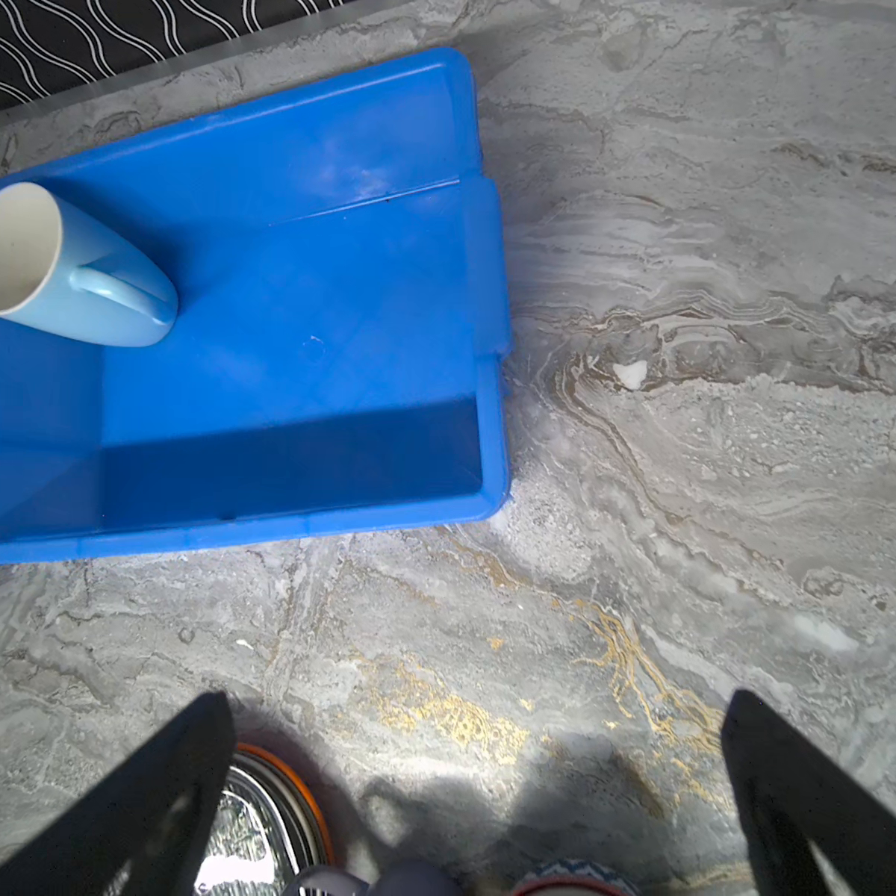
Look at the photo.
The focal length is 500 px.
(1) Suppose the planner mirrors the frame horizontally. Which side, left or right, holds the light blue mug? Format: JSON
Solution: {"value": "right"}
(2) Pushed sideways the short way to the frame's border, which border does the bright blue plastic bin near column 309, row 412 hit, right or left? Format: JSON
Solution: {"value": "left"}
